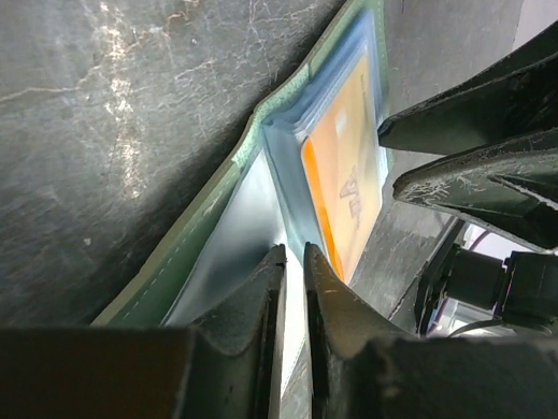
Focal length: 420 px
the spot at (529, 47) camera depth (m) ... 0.167
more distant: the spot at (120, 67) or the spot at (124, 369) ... spot at (120, 67)
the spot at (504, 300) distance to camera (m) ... 0.444
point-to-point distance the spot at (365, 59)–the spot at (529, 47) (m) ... 0.073
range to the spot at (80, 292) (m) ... 0.091
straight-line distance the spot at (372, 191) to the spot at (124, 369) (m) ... 0.170
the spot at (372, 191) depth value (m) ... 0.192
